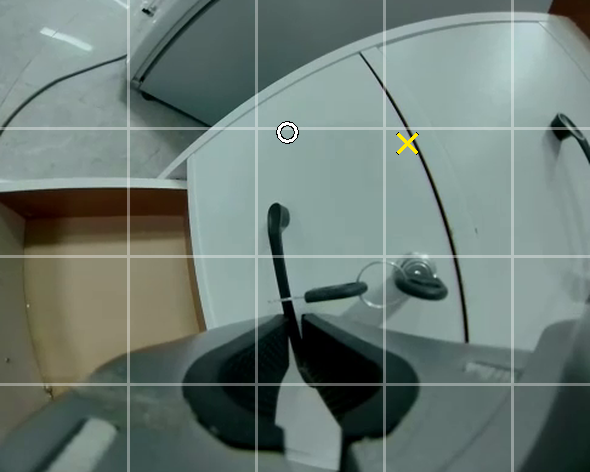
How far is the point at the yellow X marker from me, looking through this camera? 0.08 meters.
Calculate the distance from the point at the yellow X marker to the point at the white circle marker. 0.07 meters.
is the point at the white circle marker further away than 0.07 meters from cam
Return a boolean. True
